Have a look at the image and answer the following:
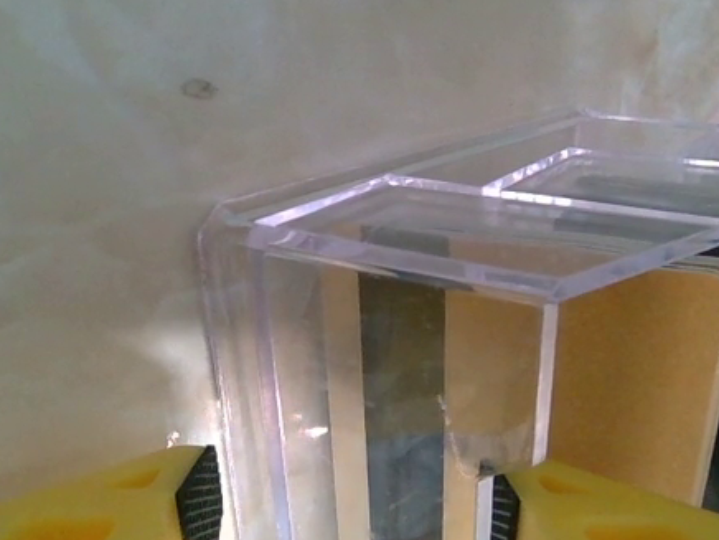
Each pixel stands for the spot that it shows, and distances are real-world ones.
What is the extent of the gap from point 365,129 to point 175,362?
0.156ft

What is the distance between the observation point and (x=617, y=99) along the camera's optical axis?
0.154m

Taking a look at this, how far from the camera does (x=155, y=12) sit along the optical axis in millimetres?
79

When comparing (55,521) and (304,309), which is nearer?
(55,521)

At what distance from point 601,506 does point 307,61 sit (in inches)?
2.78

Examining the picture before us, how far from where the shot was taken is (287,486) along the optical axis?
0.384ft

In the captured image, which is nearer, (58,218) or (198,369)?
(58,218)

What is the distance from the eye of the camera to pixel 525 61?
12.8 centimetres

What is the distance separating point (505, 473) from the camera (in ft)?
0.276

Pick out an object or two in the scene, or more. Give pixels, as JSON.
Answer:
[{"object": "clear box", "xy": [305, 403]}]

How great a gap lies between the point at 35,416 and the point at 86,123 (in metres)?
0.039

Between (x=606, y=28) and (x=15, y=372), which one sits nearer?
(x=15, y=372)

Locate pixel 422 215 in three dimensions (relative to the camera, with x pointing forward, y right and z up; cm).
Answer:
(9.2, 0.9, 0.8)

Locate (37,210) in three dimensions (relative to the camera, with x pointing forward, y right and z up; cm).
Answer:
(7.7, -3.9, 0.7)

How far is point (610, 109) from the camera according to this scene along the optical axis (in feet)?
0.506

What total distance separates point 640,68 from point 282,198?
0.346 feet

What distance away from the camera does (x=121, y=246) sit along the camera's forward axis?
3.36 inches

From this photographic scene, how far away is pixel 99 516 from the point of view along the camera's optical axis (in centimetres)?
7.1
